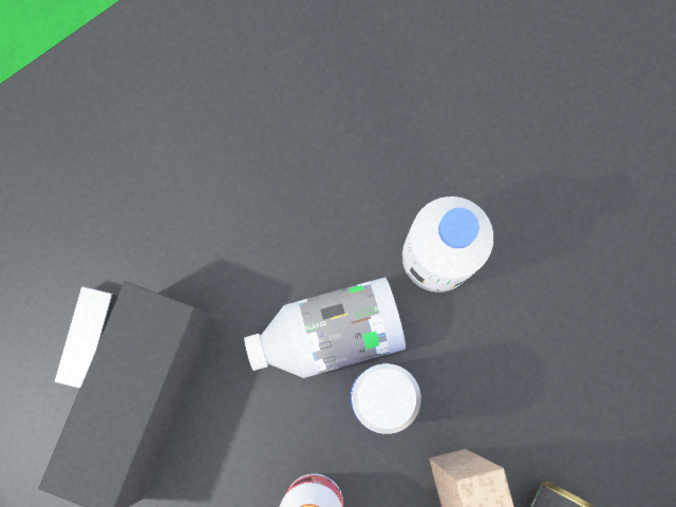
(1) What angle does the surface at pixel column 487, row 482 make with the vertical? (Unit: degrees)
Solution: 90°
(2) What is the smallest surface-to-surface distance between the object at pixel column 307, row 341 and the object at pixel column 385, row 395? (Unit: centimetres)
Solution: 0.8 cm
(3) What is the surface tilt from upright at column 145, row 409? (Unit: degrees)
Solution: 89°
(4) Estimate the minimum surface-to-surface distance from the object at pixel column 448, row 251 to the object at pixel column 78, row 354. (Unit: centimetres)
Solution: 26.1 cm
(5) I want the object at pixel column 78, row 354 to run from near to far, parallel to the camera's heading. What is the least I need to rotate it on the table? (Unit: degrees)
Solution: 16°
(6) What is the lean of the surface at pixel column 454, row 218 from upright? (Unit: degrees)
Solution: 90°
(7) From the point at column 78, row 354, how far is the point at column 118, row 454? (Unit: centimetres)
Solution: 12.7 cm
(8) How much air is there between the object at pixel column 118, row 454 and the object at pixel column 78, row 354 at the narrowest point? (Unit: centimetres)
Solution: 1.6 cm
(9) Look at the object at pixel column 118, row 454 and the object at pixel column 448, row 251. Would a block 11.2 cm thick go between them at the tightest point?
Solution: yep
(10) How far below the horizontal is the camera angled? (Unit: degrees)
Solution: 82°
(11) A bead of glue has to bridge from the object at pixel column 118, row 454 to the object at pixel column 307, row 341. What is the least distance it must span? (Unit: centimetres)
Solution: 3.6 cm
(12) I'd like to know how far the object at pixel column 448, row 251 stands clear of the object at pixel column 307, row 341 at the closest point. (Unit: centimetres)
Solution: 2.3 cm
